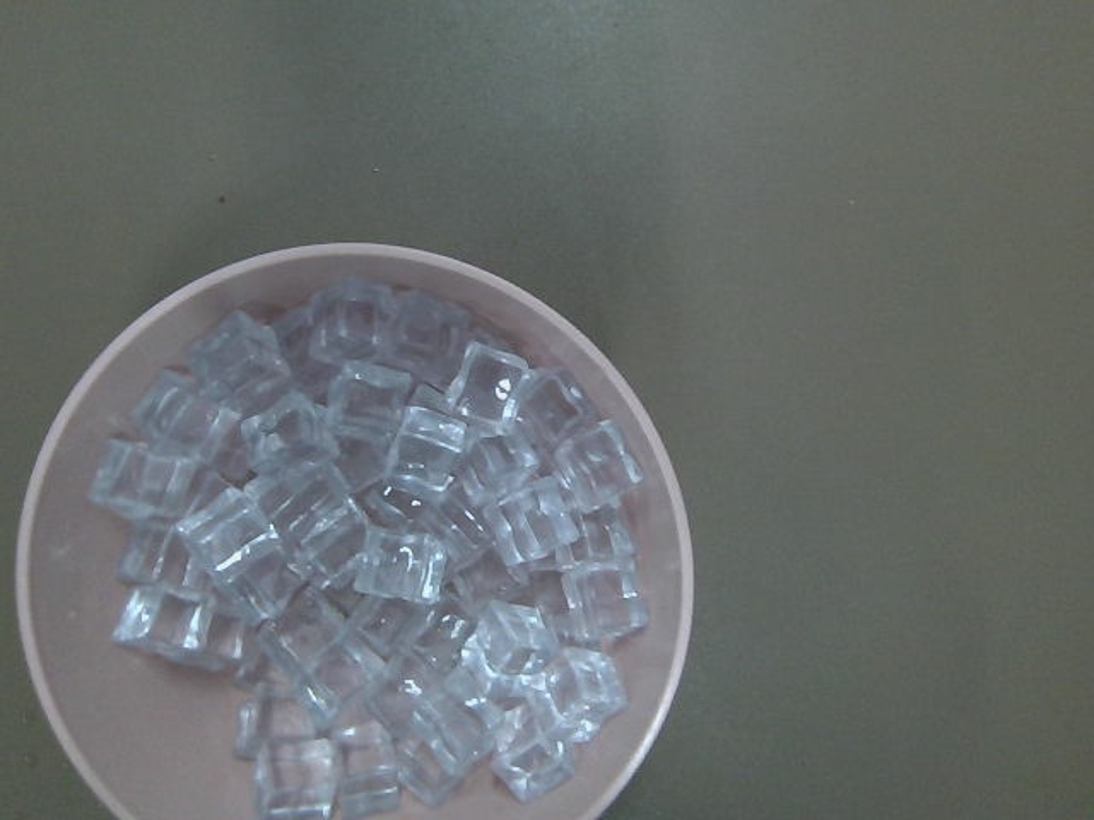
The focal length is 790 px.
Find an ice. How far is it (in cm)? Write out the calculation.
Position in the image: (392, 549)
Endpoints: (359, 559), (446, 572)
Size in the image = √((446 - 359)² + (572 - 559)²) = 88 px
True size ≈ 3.1 cm
Depth = focal length × true size / size in the image = 790 × 3.1 / 88 = 27.8 cm
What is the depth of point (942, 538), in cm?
33.0
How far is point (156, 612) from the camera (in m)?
0.263
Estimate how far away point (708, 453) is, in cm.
32.9
